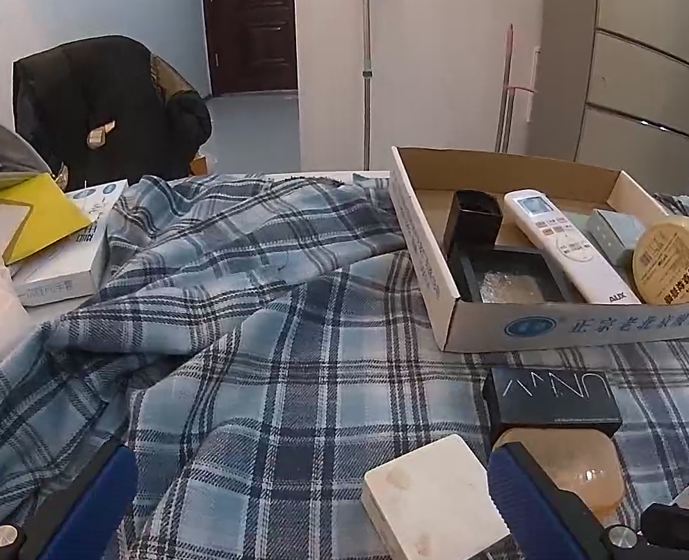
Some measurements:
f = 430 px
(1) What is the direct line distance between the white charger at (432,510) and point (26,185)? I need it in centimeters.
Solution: 44.3 centimeters
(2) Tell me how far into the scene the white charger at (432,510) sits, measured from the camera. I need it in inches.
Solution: 5.2 inches
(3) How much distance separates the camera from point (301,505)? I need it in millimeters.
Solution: 154 millimeters
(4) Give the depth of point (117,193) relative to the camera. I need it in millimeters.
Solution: 346 millimeters
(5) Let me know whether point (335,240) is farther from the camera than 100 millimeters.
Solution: yes
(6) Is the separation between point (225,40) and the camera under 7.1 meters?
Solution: yes
